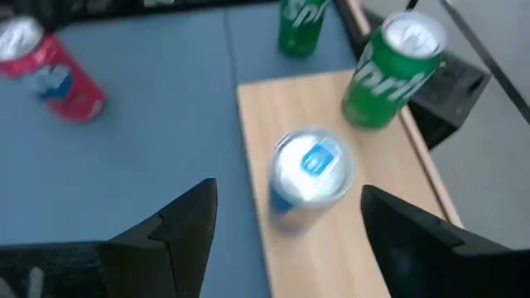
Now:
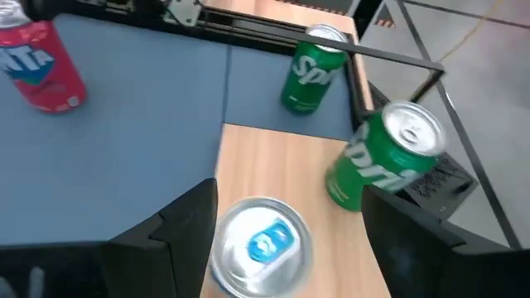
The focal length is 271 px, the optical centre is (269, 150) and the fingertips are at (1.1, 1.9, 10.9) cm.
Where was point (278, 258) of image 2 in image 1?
[327, 167]
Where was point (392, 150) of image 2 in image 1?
[398, 62]
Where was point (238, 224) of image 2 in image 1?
[288, 153]
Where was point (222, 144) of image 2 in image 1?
[242, 106]
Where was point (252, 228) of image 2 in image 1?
[301, 152]
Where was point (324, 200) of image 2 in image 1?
[346, 127]
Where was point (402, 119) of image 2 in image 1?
[402, 31]
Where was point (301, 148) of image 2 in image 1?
[313, 88]
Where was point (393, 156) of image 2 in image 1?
[401, 66]
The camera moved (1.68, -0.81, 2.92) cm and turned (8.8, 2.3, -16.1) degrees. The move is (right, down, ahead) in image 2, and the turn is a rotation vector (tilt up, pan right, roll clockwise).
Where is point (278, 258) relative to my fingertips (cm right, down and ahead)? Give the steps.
Match in image 1: (327, 167)
Lens distortion: small
Without the rotation = (327, 167) rotated by (-8.8, -2.3, 16.1) degrees = (304, 223)
Parallax in y = 223 − 258 = -35 px
Pixels from centre = 223 − 150 = 73 px
Depth = (focal length × move down − pixels from centre × move ahead) / parallax = (271 × (-0.81) − 73 × 2.92) / (-35) = (-219.51 − 213.16) / (-35) = -432.67 / (-35) = 12.4 cm
Right of the camera = (x − centre x) × depth / focal length = (278 − 269) × 12.4 / 271 = 0.4 cm
Down from the camera = (y − centre y) × depth / focal length = (258 − 150) × 12.4 / 271 = 4.9 cm
Offset = (right, down, depth) − fingertips = (0.4, 4.9, 12.4) − (1.1, 1.9, 10.9) = (-0.7, 3.0, 1.5) cm
Would closing now pinch that exact spot? no
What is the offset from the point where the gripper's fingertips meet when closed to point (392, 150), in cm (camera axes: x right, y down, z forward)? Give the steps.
Match in image 1: (398, 62)
Lens distortion: small
Without the rotation = (398, 62) rotated by (-8.8, -2.3, 16.1) degrees = (395, 142)
Parallax in y = 142 − 150 = -8 px, too small to triangulate
Depth by eye ≈ 21.1 cm
Right of the camera = (x − centre x) × depth / focal length = (392 − 269) × 21.1 / 271 = 9.6 cm
Down from the camera = (y − centre y) × depth / focal length = (150 − 150) × 21.1 / 271 = 0.0 cm
Offset = (right, down, depth) − fingertips = (9.6, 0.0, 21.1) − (1.1, 1.9, 10.9) = (8.5, -1.9, 10.2) cm
Would closing now pinch that exact spot? no
